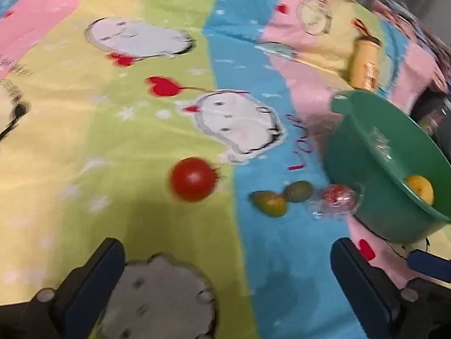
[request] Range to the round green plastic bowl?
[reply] 20 centimeters
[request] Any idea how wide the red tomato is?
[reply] 3 centimeters
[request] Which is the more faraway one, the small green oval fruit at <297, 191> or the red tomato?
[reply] the small green oval fruit
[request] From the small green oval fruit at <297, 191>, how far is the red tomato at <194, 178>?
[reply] 10 centimeters
